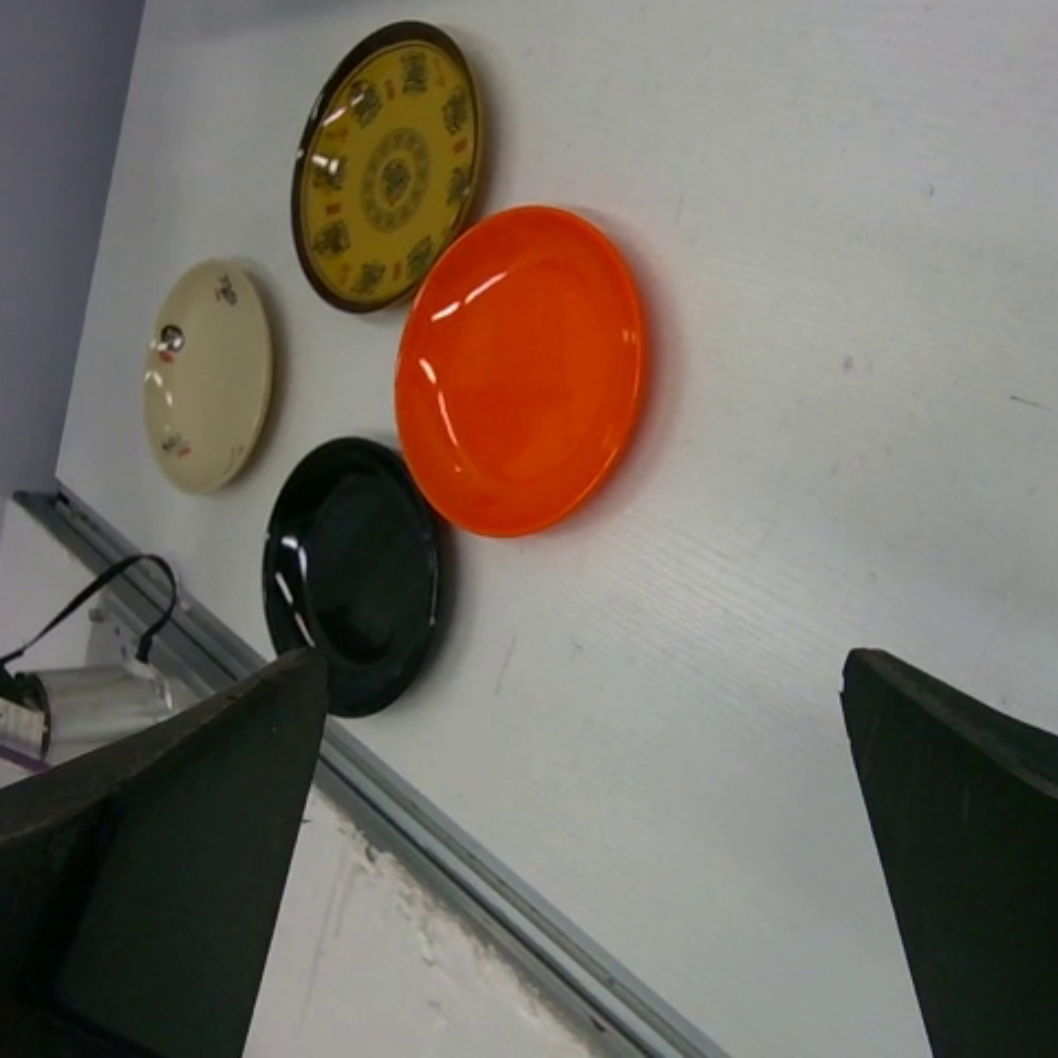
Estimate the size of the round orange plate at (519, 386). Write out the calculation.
Actual size ≈ 14.7 cm
Edge pixels: (520, 208), (520, 534)
Size in the image = 534 - 208 = 326 px
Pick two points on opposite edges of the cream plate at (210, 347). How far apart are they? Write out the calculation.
Actual size ≈ 15.0 cm
Edge pixels: (197, 493), (219, 260)
Size in the image = √((219 - 197)² + (493 - 260)²) = 234 px
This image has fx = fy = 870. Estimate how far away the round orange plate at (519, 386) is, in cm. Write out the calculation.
Distance from the camera = focal length · actual size / size in the image = 870 · 14.7 / 326 = 39.2 cm
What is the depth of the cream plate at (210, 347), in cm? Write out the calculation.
Distance from the camera = focal length · actual size / size in the image = 870 · 15.0 / 234 = 55.8 cm
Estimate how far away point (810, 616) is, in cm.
32.1
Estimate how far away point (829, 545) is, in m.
0.316
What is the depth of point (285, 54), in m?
0.532
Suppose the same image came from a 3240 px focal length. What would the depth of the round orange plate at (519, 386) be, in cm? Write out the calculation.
Distance from the camera = focal length · actual size / size in the image = 3240 · 14.7 / 326 = 146.1 cm
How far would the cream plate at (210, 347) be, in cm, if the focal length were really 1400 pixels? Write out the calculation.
Distance from the camera = focal length · actual size / size in the image = 1400 · 15.0 / 234 = 89.7 cm
